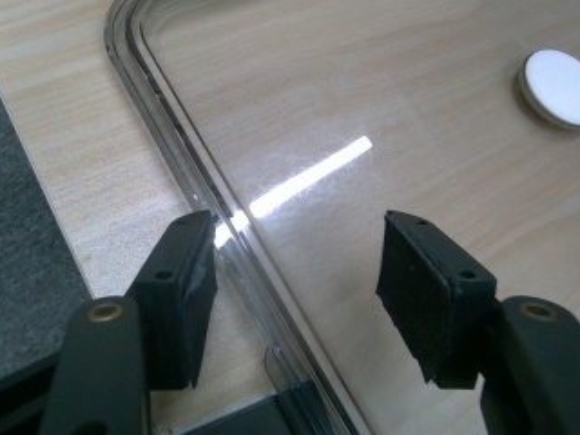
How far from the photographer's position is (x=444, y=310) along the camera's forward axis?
0.222 feet

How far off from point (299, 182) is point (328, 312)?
4.0cm

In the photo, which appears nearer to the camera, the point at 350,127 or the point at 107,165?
the point at 107,165

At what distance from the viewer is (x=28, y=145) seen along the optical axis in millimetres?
106

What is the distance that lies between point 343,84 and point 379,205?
46 millimetres

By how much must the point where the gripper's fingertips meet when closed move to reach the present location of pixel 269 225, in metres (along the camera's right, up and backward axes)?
(-0.008, 0.004, -0.002)

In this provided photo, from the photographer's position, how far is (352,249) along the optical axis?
4.67 inches

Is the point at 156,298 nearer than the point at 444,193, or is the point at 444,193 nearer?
the point at 156,298

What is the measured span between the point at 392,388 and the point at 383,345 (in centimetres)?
1.1

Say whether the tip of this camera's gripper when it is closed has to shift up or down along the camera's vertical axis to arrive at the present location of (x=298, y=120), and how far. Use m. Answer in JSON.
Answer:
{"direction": "up", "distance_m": 0.038}

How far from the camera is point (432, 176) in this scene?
13.5 cm

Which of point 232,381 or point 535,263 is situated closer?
point 232,381

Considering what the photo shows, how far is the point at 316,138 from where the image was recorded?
0.129 metres

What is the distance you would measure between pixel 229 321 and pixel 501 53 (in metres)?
0.154

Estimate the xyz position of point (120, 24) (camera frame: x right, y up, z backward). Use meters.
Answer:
(-0.056, 0.064, -0.125)

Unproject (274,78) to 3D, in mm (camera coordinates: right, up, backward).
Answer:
(-5, 47, -133)

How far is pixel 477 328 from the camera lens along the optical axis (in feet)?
0.223

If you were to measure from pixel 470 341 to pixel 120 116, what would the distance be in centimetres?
10.7

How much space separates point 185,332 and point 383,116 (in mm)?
104

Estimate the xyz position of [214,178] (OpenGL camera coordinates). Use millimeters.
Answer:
(-22, 12, -115)

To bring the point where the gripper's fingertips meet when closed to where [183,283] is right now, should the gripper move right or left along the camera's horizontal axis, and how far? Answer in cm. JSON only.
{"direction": "left", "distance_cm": 2.1}

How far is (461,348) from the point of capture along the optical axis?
69 mm

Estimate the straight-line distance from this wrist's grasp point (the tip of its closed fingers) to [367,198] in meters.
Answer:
0.029

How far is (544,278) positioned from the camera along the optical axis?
0.436 ft

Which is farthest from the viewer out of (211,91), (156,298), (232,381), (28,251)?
(28,251)

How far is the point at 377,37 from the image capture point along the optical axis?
0.152 meters

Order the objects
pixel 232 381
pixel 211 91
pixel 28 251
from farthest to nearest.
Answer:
pixel 28 251 → pixel 211 91 → pixel 232 381
